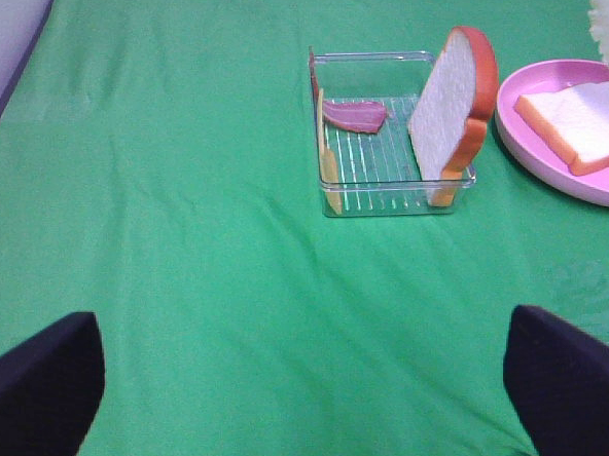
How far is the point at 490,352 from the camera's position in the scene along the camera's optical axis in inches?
15.19

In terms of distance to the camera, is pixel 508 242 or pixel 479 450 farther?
pixel 508 242

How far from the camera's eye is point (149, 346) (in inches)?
15.13

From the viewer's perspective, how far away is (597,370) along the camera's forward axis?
9.0 cm

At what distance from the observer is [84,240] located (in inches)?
17.43

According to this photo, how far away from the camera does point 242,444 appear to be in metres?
0.34

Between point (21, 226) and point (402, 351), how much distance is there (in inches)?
13.49

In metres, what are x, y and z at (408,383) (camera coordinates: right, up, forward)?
(0.075, -0.112, 0.370)

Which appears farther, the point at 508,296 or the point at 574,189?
the point at 574,189

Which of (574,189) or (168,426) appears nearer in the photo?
(168,426)

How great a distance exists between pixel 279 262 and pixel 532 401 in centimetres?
32.8

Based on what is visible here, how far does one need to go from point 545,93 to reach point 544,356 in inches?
19.99

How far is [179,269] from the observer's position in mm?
426

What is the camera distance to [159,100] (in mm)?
562

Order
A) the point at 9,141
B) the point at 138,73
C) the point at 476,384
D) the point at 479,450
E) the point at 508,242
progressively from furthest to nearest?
1. the point at 138,73
2. the point at 9,141
3. the point at 508,242
4. the point at 476,384
5. the point at 479,450

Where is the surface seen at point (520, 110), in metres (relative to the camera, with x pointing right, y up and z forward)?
(0.230, 0.126, 0.543)

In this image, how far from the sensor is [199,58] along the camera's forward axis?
0.61m

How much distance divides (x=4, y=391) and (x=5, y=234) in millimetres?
418

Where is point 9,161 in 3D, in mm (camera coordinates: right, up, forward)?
(-288, 65, 499)

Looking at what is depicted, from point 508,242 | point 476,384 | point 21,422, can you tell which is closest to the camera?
point 21,422

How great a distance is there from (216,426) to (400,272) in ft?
0.61

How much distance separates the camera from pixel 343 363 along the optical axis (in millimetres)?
378

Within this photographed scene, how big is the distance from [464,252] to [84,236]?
0.33 metres
